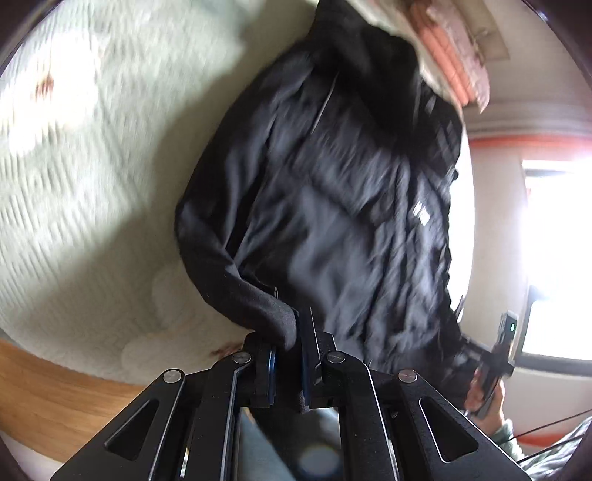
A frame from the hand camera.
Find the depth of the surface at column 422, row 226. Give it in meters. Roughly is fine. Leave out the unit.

0.36

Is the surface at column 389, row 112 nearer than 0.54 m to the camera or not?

Yes.

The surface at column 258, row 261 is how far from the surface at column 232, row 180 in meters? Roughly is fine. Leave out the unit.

0.08

